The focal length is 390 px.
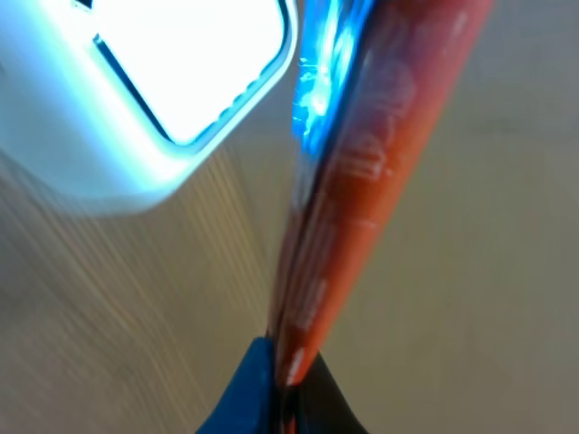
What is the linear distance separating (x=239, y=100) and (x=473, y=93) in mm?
145

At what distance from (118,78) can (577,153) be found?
0.782 feet

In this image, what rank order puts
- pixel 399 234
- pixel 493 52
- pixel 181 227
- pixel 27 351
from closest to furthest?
pixel 27 351, pixel 493 52, pixel 181 227, pixel 399 234

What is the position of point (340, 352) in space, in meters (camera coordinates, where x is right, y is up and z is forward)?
(0.058, -0.154, 0.443)

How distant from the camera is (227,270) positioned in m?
0.293

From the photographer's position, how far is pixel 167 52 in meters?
0.125

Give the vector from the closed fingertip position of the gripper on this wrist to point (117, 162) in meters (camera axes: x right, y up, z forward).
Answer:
(-0.063, 0.055, 0.048)

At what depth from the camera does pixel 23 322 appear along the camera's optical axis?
159mm

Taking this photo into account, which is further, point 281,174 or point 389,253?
point 281,174

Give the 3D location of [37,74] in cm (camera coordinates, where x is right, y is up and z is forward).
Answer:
(-7.4, 4.2, 11.4)

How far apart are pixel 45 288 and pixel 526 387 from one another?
0.396 metres

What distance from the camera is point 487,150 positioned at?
0.239m

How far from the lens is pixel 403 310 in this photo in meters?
0.359

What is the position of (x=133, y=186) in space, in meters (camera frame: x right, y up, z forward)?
(-0.062, 0.012, 0.156)

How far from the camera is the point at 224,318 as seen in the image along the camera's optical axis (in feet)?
0.972

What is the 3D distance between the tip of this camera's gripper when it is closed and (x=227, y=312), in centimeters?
21.3

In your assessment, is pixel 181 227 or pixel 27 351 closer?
pixel 27 351

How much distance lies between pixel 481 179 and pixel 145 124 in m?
0.212

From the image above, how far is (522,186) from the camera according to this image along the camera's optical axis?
0.245 metres

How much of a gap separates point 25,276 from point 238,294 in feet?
0.562

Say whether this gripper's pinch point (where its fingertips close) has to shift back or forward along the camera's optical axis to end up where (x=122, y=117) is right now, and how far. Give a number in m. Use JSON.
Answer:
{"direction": "forward", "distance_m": 0.029}

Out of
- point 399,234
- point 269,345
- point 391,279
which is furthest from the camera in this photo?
point 391,279

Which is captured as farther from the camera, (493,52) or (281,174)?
(281,174)

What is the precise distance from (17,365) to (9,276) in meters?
0.038

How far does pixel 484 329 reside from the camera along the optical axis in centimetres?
33.4

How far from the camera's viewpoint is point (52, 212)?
6.51 inches

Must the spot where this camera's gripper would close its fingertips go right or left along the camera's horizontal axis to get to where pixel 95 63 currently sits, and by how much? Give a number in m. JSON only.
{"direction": "left", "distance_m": 0.055}
